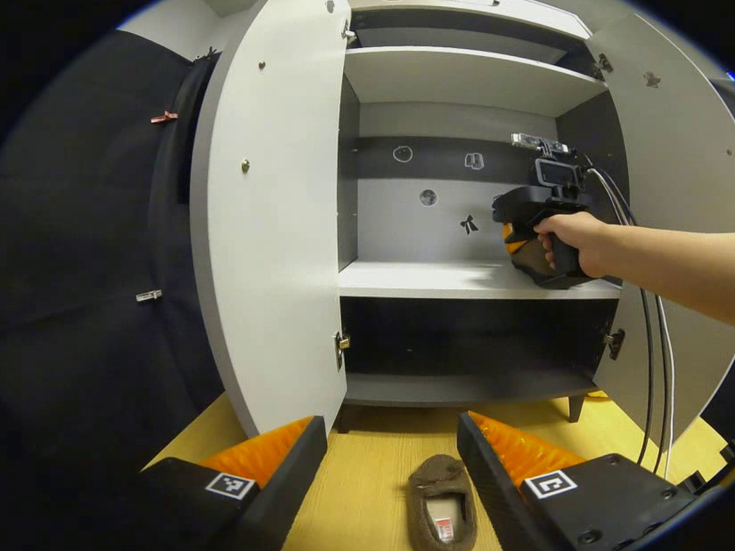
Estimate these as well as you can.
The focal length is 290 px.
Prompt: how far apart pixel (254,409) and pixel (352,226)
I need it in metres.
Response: 0.460 m.

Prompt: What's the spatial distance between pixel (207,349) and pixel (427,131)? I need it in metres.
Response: 1.096 m.

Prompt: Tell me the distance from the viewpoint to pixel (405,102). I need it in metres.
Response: 0.560 m.

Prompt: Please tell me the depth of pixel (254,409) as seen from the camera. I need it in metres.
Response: 0.177 m.

